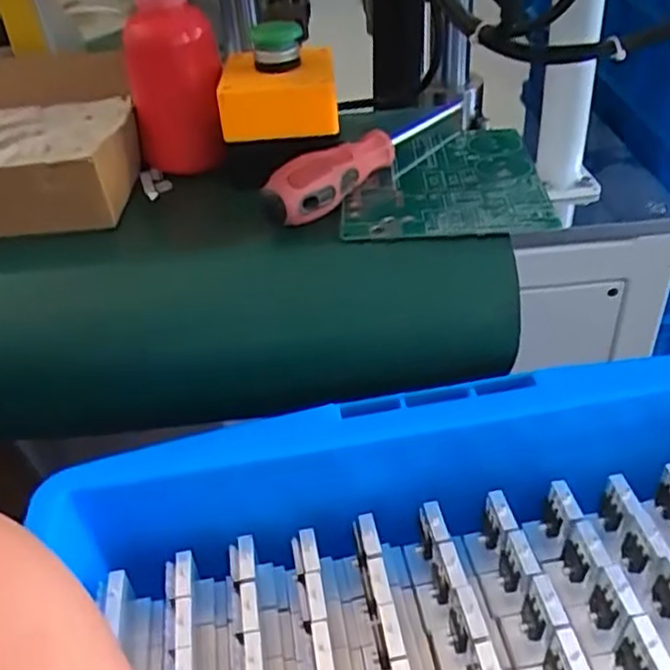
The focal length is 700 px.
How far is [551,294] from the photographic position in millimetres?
619

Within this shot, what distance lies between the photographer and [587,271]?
1.986 ft

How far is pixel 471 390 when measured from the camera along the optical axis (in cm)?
37.7

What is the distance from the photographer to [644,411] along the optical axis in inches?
14.76

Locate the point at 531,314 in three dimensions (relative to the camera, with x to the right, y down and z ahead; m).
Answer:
(0.178, -0.018, 0.634)

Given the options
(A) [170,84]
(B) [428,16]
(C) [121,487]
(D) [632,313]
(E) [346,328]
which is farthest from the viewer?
(D) [632,313]

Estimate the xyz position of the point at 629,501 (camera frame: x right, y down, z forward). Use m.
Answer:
(0.151, 0.086, 0.360)

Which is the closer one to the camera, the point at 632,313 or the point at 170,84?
the point at 170,84

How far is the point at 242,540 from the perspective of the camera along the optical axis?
357 millimetres

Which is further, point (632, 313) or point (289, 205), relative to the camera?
point (632, 313)

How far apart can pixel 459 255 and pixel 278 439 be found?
0.14 meters

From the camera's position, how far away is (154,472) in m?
0.35

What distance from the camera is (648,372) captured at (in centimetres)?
37.1

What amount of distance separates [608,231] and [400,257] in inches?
10.76

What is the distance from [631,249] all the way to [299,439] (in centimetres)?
37.8

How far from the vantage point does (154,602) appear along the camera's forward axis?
0.37 meters

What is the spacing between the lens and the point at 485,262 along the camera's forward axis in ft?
1.27

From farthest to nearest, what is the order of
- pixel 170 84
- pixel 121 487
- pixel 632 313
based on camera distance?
pixel 632 313
pixel 170 84
pixel 121 487

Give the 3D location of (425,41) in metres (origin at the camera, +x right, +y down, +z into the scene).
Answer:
(0.073, -0.236, 0.564)

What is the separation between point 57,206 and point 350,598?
276 mm

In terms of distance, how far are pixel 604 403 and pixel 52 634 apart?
28.0 cm

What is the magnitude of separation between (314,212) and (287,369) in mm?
90

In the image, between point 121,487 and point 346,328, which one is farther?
point 346,328
